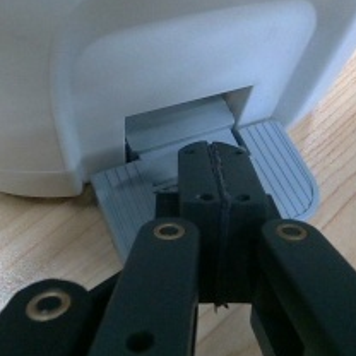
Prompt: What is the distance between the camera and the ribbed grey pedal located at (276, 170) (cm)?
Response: approx. 11.0 centimeters

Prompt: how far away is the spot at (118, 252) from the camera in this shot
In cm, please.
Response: approx. 9.3 centimeters

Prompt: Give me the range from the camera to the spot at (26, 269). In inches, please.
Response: approx. 4.3 inches

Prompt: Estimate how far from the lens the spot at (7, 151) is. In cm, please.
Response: approx. 9.2 centimeters

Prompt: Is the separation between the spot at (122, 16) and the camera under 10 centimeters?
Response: yes

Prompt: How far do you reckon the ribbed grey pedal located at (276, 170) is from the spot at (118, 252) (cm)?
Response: approx. 5.1 centimeters

